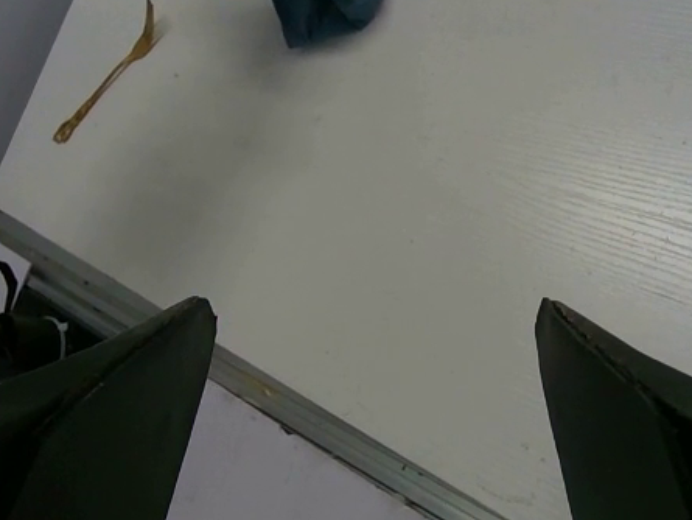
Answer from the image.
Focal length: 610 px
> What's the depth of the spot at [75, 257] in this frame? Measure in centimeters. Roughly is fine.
65
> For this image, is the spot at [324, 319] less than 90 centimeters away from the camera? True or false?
True.
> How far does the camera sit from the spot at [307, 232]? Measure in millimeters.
484
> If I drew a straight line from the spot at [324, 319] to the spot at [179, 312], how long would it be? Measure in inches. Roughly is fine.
13
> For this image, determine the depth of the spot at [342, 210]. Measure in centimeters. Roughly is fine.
47
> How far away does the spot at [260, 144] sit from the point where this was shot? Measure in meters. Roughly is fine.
0.53
